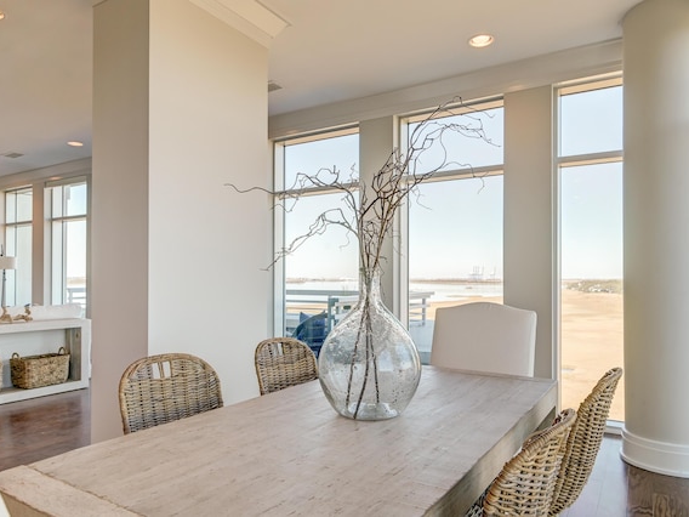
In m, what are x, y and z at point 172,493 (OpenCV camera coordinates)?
(-0.37, 0.51, 1.11)

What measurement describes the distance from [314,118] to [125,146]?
2.81 meters

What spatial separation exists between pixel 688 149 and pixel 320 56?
102 inches

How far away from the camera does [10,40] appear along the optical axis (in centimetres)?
361

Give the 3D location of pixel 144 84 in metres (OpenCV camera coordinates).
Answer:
(-1.03, -0.90, 2.67)

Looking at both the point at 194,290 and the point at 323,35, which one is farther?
the point at 323,35

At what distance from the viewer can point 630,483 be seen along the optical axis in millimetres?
2866

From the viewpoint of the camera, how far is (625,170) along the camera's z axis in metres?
3.27

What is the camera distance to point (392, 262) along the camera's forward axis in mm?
4898

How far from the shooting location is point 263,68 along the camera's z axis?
3410 millimetres

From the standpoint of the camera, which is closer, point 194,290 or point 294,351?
point 294,351

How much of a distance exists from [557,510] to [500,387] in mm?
562

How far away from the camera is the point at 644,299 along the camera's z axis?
123 inches

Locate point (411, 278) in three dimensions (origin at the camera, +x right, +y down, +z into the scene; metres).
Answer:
(0.65, 0.19, 4.91)

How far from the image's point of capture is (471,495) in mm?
1236

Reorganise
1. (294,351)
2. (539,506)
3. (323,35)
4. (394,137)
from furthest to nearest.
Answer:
(394,137)
(323,35)
(294,351)
(539,506)

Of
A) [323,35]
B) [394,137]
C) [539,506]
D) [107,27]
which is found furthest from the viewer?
[394,137]

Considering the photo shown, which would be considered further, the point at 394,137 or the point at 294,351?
the point at 394,137

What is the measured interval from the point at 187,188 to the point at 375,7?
1.63 m

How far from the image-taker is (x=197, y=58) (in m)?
2.92

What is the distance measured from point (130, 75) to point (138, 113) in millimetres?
223

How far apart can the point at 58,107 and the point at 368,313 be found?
15.6 ft

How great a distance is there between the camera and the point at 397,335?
5.65ft
